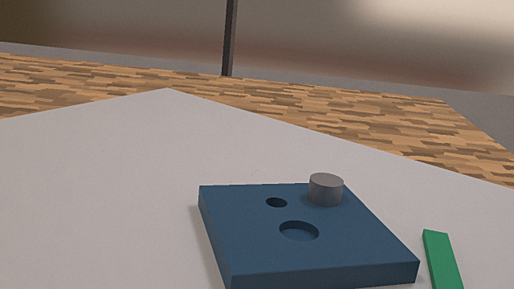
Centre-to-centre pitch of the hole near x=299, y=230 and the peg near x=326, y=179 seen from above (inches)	1.9 inches
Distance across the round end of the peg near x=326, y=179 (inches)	0.9 inches
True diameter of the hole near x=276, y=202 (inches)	0.6 inches
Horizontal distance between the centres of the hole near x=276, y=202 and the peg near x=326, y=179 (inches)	1.3 inches
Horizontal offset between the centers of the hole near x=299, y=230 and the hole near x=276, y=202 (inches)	1.4 inches
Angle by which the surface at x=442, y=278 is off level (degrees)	0°
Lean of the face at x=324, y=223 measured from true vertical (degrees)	90°
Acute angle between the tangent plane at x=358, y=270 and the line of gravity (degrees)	0°
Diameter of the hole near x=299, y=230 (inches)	0.9 inches
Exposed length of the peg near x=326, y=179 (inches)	0.6 inches
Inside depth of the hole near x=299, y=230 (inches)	0.2 inches
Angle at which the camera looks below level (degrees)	20°
